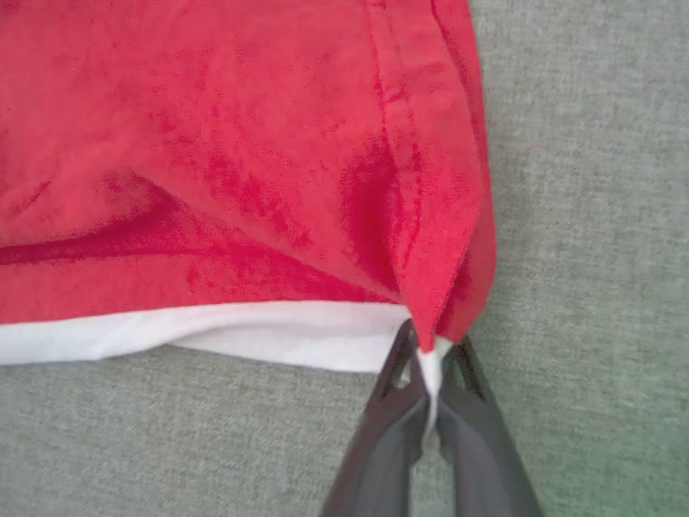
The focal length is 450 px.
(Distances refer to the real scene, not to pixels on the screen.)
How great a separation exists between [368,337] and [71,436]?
8.6 centimetres

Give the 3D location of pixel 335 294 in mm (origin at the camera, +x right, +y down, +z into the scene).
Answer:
(-2, 9, 108)

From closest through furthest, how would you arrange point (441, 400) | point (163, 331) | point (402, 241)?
point (441, 400) < point (402, 241) < point (163, 331)

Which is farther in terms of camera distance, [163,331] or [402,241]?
[163,331]

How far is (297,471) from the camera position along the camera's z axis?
4.30 inches

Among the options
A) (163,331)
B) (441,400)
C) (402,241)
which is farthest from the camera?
(163,331)

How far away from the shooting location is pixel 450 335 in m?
0.089

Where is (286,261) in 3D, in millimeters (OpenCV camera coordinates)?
(-14, 1, 113)

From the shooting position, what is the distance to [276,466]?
0.111 m

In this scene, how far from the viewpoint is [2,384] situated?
14.0 cm

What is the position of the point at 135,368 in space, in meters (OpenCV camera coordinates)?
(-0.054, 0.029, 0.128)

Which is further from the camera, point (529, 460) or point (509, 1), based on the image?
point (509, 1)

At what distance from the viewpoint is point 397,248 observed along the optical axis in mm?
99

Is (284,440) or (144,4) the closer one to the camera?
(284,440)

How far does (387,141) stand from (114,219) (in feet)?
0.239

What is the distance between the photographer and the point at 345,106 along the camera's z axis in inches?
4.27

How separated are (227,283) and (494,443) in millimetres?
76

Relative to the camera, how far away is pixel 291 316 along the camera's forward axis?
0.110 m

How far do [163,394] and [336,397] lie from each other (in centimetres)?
4.6

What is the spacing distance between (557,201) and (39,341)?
0.454 feet

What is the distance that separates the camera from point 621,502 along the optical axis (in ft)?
0.279

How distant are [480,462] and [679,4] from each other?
12.6cm

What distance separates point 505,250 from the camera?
0.343ft
